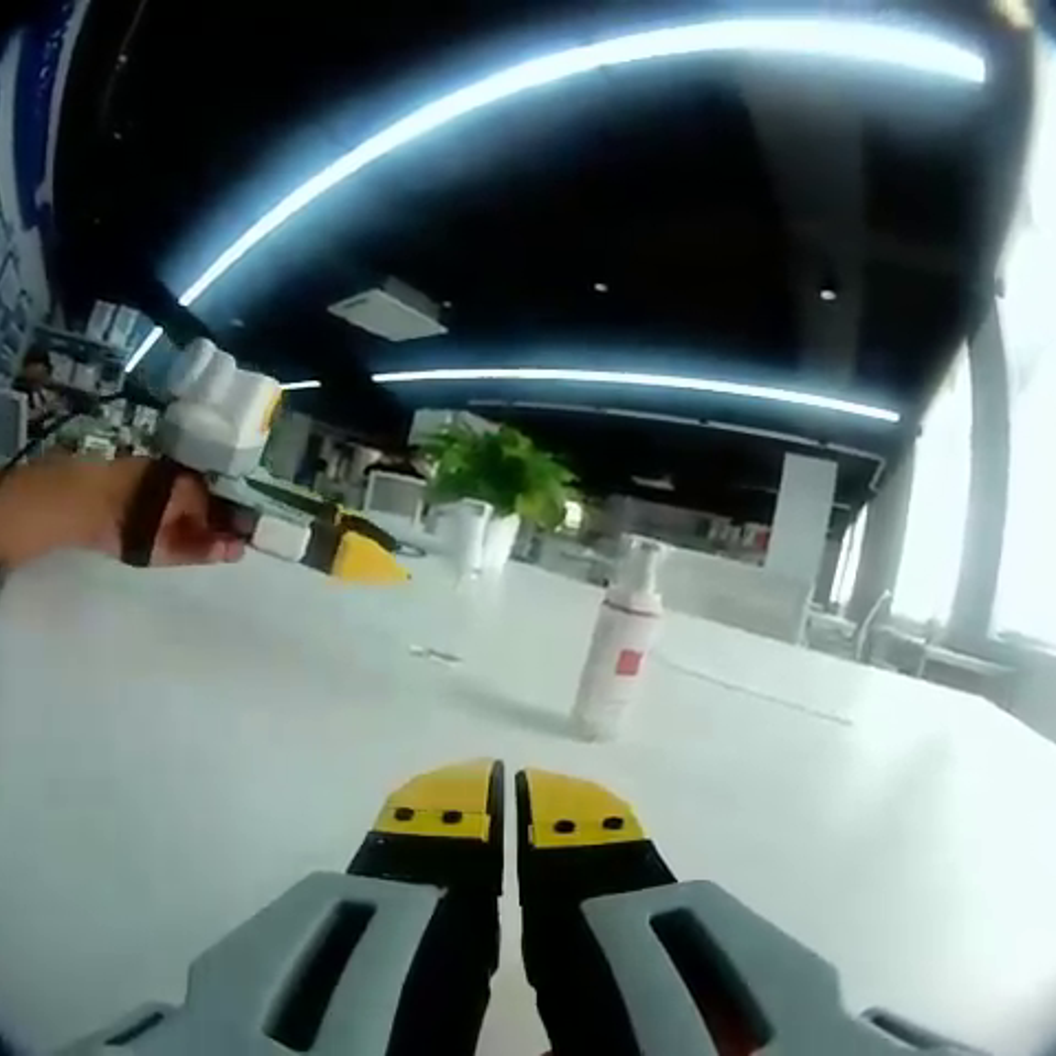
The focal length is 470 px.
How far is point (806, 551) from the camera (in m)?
4.41
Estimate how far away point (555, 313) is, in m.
3.38
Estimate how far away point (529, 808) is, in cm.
8.5
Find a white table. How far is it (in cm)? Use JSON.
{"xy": [194, 771], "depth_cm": 12.9}
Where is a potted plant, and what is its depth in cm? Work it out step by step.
Location: (498, 474)
Edge pixels: (457, 426), (526, 519)
Apparent span = √((526 - 457)² + (519 - 426)²) = 116 px
Real span ≈ 25.4 cm
Depth = focal length · real span / apparent span = 470 · 25.4 / 116 = 102.9 cm
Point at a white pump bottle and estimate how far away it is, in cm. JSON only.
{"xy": [614, 643], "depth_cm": 26.2}
